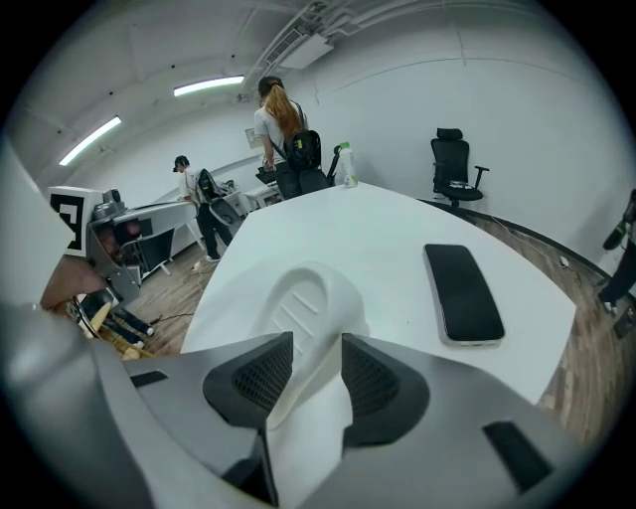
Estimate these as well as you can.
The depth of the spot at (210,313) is 24 centimetres.
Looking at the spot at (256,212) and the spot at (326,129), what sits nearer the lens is the spot at (256,212).
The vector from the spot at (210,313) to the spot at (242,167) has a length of 414 centimetres.
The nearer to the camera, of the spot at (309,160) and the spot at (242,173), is the spot at (309,160).
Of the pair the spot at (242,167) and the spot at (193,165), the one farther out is the spot at (242,167).
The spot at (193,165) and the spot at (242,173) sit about 120 centimetres from each other.
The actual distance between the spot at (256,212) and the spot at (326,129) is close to 302 centimetres.
